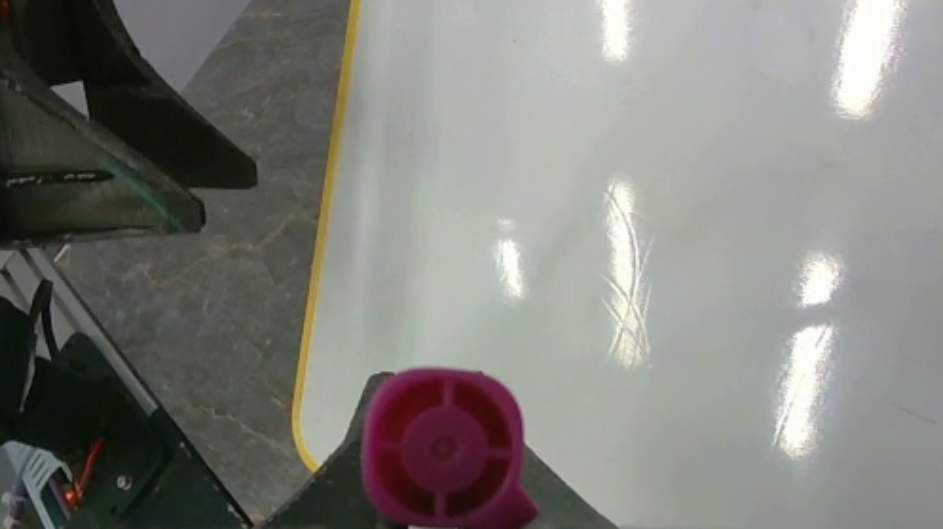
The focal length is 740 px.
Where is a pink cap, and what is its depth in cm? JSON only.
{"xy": [444, 427], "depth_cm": 7.2}
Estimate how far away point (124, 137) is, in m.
0.344
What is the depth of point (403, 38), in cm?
31.5
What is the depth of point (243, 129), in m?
0.656
